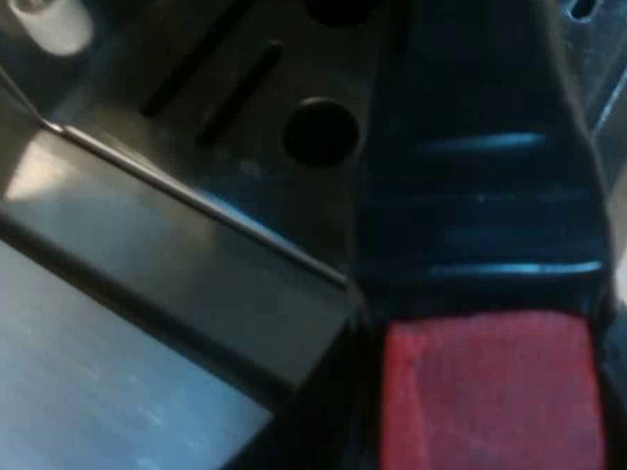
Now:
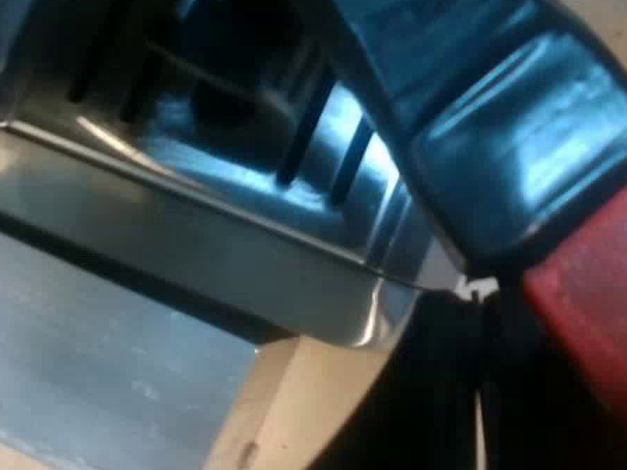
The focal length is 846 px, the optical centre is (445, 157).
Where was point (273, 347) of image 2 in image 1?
hidden
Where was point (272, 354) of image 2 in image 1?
hidden
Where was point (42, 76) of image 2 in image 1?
[117, 86]
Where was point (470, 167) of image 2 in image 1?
moved
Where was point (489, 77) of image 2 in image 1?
moved
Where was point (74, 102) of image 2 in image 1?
[146, 117]
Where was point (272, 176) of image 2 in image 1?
hidden
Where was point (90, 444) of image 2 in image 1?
out of view
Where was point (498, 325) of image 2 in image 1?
on the gripper
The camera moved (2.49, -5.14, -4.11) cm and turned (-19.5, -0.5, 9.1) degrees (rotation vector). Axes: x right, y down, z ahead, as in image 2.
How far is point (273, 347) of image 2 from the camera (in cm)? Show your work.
Match in image 1: hidden, so can't triangulate
Estimated depth ≈ 24.4 cm
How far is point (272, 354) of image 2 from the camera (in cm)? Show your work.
Match in image 1: hidden, so can't triangulate
Estimated depth ≈ 24.7 cm
